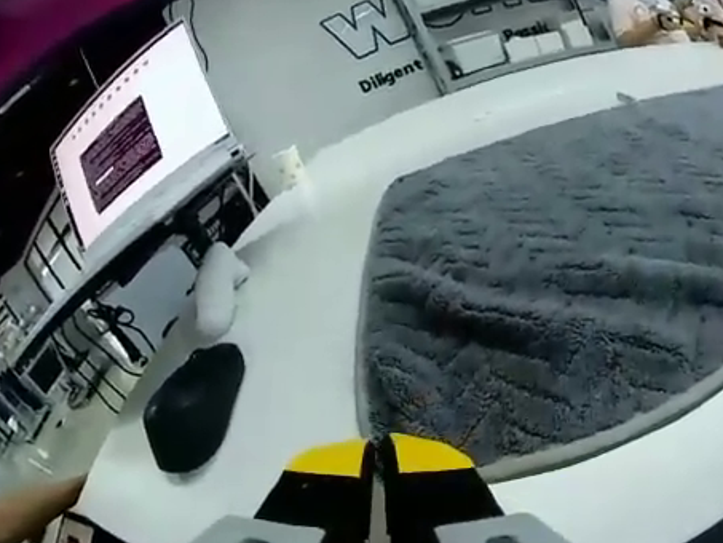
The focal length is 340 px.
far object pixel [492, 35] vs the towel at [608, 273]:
Pixel [492, 35]
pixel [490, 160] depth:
301 millimetres
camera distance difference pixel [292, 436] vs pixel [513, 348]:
27 millimetres
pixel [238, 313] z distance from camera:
303 millimetres
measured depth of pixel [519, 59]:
1871 millimetres
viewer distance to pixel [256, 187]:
2785 millimetres
